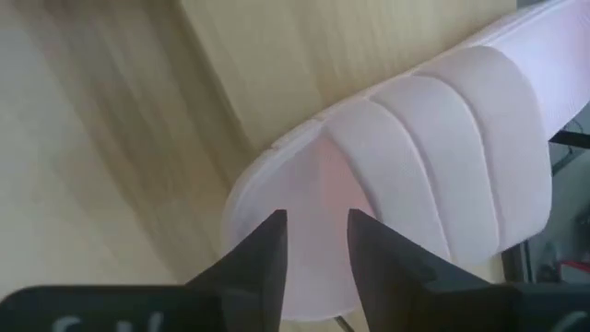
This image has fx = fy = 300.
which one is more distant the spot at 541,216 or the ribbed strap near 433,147 The spot at 541,216
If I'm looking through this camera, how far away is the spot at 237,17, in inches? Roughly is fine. 5 in
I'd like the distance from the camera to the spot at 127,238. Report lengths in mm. 154 mm
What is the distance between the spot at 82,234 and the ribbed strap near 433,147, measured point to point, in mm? 163 mm
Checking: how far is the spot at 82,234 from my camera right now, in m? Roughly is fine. 0.15 m
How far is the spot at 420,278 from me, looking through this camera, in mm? 61 mm
